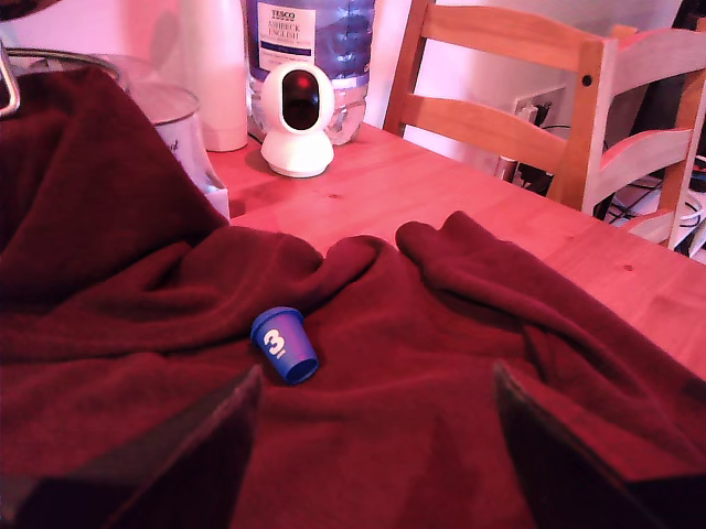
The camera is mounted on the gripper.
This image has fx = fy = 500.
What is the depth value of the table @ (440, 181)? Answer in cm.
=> 60.3 centimeters.
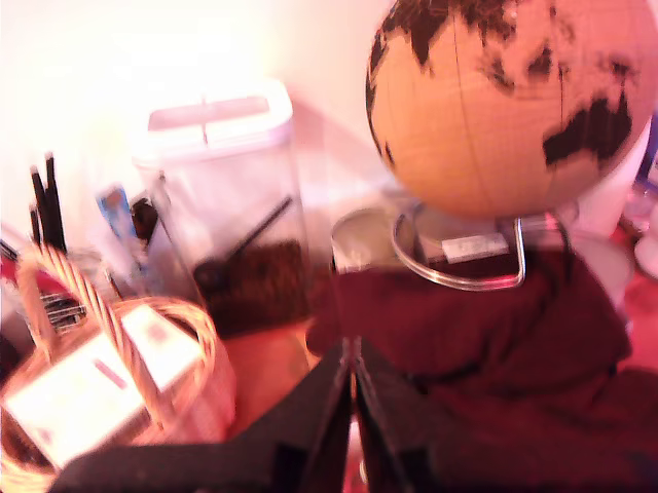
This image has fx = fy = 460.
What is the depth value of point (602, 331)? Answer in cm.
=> 44.3 centimeters.
